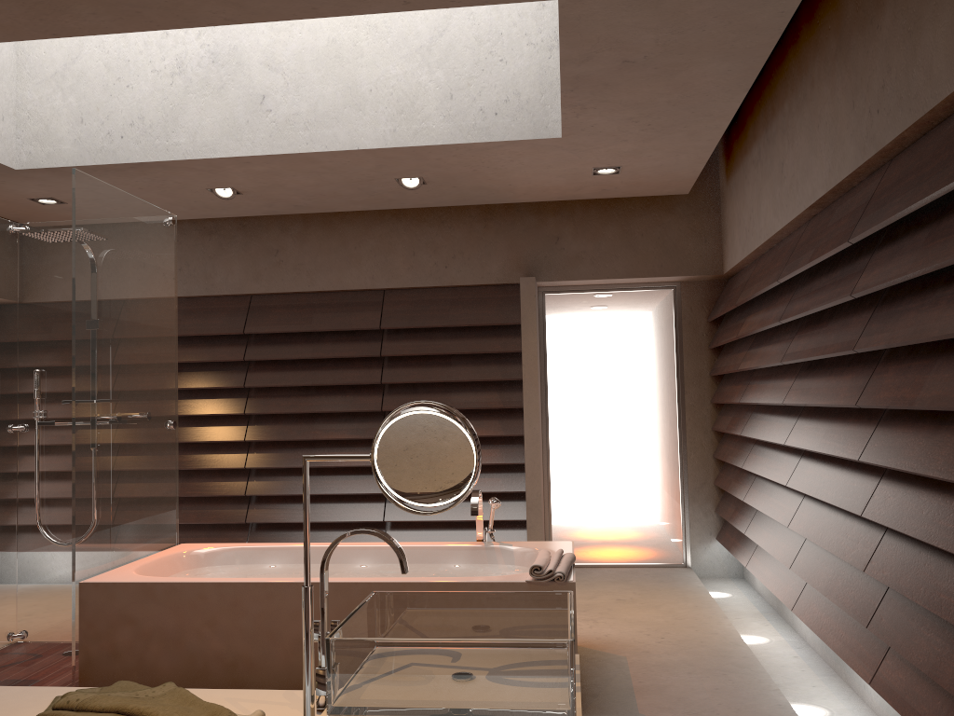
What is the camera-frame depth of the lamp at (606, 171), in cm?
477.0
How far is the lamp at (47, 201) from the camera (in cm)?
514.3
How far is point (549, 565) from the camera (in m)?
3.28
